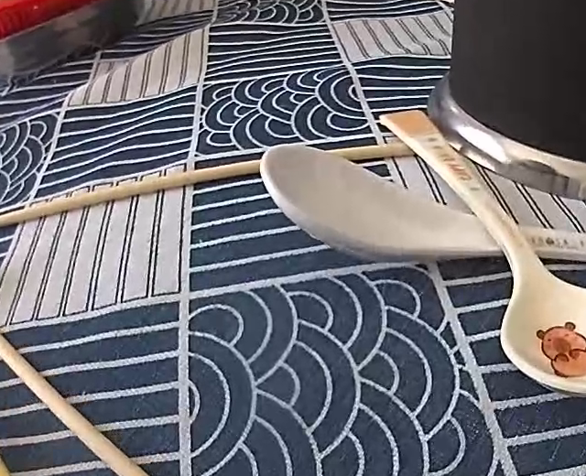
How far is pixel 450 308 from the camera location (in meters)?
0.148

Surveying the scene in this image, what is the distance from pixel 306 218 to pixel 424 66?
6.31 inches

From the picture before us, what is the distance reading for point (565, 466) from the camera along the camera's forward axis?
0.108 meters

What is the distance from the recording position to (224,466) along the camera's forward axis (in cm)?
12.2

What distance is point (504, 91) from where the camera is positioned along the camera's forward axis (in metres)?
0.186

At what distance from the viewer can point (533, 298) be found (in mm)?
139

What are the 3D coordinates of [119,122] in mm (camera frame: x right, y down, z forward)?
(-85, -59, 265)

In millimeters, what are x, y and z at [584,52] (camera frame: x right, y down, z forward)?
(89, -64, 157)

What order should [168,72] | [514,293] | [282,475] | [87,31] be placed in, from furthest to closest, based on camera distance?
[87,31] → [168,72] → [514,293] → [282,475]

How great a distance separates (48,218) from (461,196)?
155 millimetres

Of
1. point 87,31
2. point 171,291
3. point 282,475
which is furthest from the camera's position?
point 87,31

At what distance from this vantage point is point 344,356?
141 mm

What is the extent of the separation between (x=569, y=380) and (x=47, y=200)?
0.205m

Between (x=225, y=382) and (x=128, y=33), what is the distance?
12.07 inches

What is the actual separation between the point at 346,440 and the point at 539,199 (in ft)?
0.367

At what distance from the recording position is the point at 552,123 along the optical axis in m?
0.178

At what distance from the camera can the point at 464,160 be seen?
20.2 cm

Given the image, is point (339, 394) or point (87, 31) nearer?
point (339, 394)

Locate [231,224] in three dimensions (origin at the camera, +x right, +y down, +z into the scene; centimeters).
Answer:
(-2.1, -0.5, 18.8)

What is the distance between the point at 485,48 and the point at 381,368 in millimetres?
122

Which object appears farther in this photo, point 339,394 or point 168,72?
point 168,72

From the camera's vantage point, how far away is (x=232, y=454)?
12.4 centimetres

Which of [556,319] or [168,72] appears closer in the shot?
[556,319]
